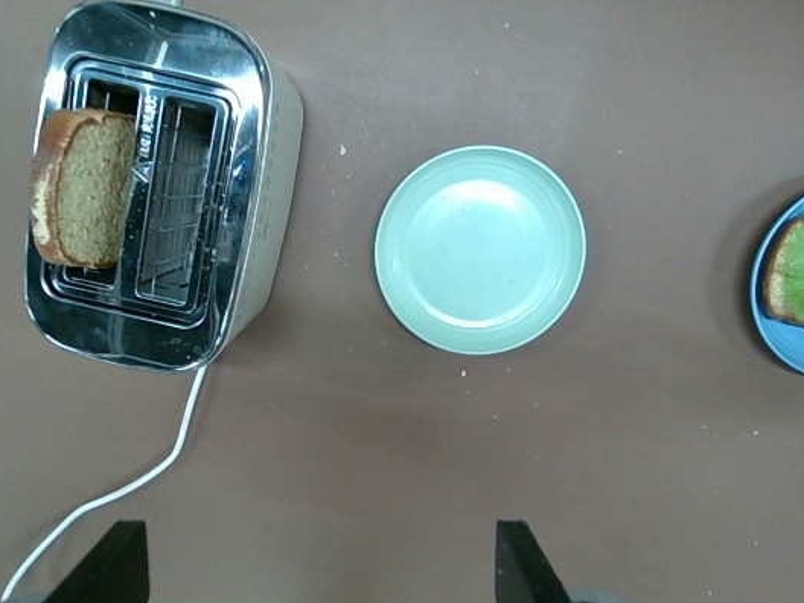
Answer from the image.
Q1. What's the left-right and up-down distance between where the gripper is pointing and the toaster at x=159, y=180? Use a full sentence.
A1. To point right at the toaster at x=159, y=180, I need to shift 5.1 inches to the left and 5.1 inches up.

Q2. Going 7.4 inches along the direction the fingers point: short of the toaster at x=159, y=180 still? True or false?
A2. true

